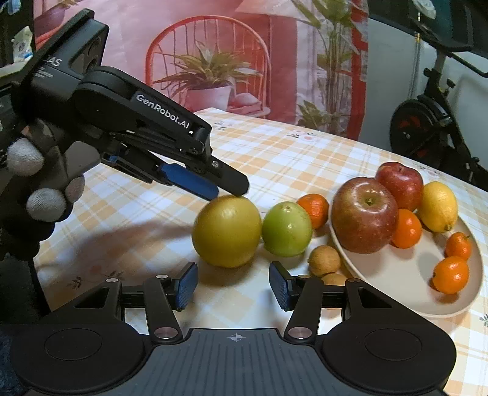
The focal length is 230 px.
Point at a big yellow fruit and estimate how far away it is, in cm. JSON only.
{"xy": [226, 231], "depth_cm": 16.5}
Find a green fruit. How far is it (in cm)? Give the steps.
Position in the image: (286, 229)
Edge pixels: (287, 201), (287, 257)
Span in pixels = 257 - 201 = 56 px
Real span: about 4.8 cm
Depth = focal length * real span / span in pixels = 230 * 4.8 / 56 = 19.7 cm
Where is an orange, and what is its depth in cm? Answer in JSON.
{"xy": [313, 210], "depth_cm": 20.8}
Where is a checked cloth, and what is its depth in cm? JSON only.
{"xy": [137, 223], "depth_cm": 24.8}
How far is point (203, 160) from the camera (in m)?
0.145
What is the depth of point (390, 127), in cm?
113.6
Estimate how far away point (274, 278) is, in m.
0.122
